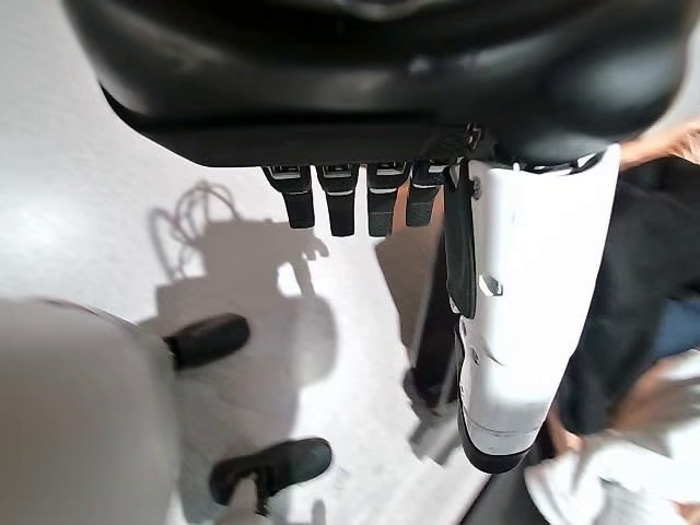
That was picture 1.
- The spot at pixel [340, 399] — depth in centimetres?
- ~58.7 centimetres
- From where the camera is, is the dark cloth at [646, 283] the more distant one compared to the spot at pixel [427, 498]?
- no
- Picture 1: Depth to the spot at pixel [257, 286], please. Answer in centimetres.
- ~56.7 centimetres
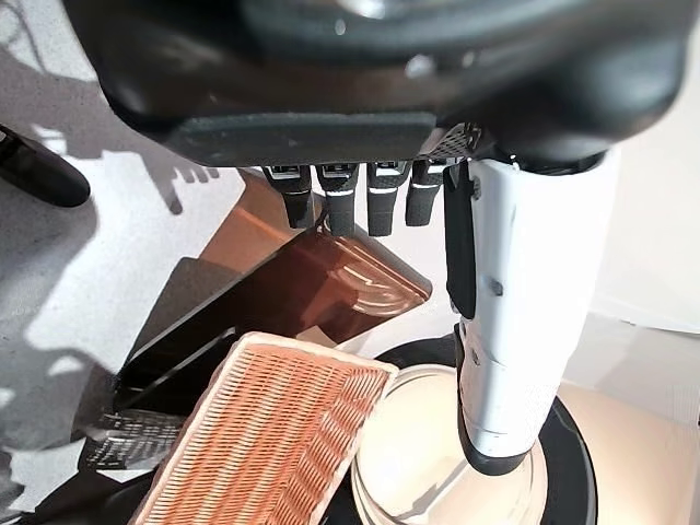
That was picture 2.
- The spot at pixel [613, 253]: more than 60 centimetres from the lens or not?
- yes
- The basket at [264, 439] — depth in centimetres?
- ~46.1 centimetres
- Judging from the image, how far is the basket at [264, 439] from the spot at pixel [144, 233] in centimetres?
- ~38.4 centimetres
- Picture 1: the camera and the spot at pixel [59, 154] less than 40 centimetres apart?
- no
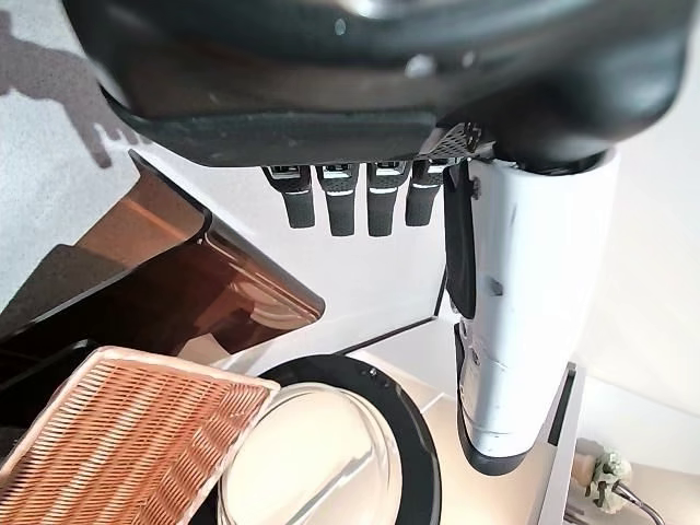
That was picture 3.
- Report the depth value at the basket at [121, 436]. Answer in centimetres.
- ~41.5 centimetres
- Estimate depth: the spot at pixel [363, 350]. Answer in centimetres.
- ~132.6 centimetres
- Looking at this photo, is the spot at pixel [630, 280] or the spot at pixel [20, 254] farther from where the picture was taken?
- the spot at pixel [630, 280]
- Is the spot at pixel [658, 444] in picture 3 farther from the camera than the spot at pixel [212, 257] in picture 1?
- yes
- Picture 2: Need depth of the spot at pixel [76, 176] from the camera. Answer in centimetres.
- ~50.0 centimetres
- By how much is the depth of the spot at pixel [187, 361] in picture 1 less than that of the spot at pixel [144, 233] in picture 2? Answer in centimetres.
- 8.8 centimetres
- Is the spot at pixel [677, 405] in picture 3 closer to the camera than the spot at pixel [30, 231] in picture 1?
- no
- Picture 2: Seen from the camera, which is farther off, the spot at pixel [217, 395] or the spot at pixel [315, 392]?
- the spot at pixel [315, 392]
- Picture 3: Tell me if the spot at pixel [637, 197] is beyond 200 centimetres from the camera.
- no
